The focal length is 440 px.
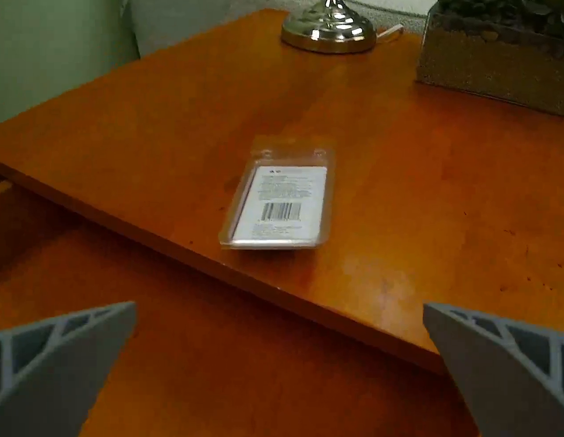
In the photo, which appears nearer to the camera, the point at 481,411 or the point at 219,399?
the point at 481,411

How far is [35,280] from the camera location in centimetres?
39.3

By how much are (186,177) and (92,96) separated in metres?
0.208

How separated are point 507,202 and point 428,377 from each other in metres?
0.156

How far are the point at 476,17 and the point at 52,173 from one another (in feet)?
1.608

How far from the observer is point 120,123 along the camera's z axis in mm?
425

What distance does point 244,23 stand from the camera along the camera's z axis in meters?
0.710

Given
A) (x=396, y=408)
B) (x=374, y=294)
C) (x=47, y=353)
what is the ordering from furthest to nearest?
(x=396, y=408), (x=374, y=294), (x=47, y=353)

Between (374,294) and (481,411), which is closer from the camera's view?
(481,411)

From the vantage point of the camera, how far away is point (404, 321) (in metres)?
0.254

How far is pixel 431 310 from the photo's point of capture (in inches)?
4.21

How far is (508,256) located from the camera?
299 mm

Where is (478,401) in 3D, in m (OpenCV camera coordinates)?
(0.040, 0.038, 0.086)

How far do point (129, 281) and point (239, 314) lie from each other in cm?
11.0

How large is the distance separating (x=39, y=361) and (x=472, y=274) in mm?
272

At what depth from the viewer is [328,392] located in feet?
1.064

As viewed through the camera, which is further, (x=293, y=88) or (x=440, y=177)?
(x=293, y=88)

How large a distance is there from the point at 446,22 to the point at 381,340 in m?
0.405

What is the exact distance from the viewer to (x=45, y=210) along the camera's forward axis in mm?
423

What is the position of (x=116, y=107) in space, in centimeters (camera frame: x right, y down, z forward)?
(-18.0, -11.9, 45.2)

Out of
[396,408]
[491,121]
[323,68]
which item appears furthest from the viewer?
[323,68]

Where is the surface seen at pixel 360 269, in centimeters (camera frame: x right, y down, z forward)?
(5.1, 3.4, 28.4)

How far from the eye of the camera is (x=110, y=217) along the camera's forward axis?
32.0cm
